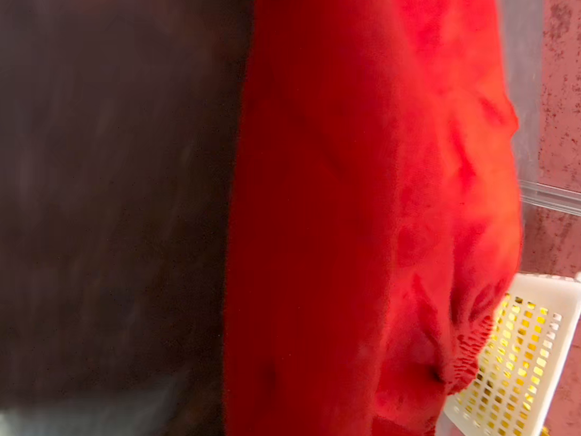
Which is at a greater distance from the camera, the spot at <560, 340> or the spot at <26, 233>? The spot at <560, 340>
Is it the spot at <554, 179> or the spot at <567, 52> that's closer to the camera? The spot at <567, 52>
Find the depth of the spot at <186, 173>. A rough figure will do. Don't use digits. Ninety millimetres
Tell me the distance from the camera to the spot at <220, 93>. A rough figure will do. Don't use digits. Ninety millimetres
How far apart are the spot at <43, 146> and the spot at <560, 340> in real space, point to point? A rough figure will do. Don't use digits. Four hundred ninety-two millimetres
